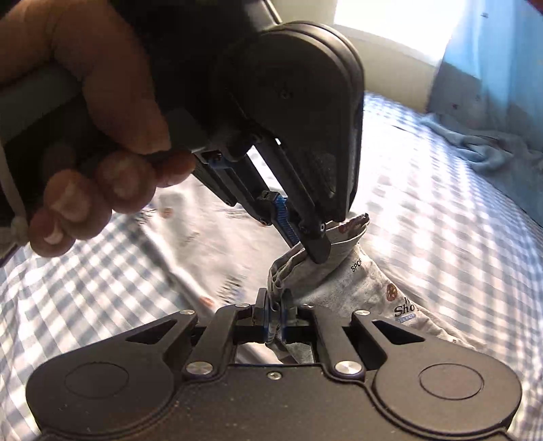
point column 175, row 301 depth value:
24.8 cm
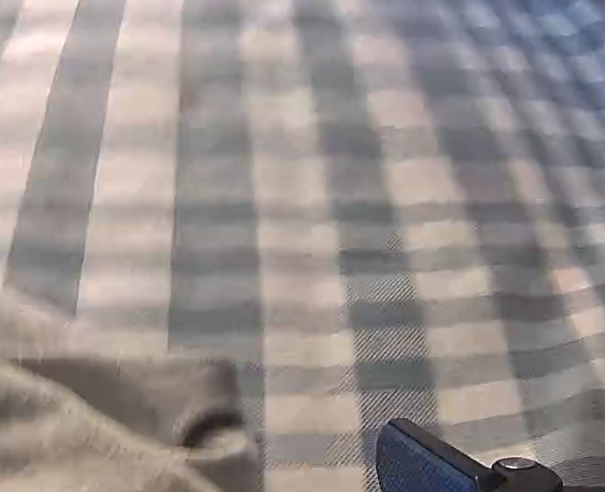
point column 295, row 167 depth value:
26.8 cm
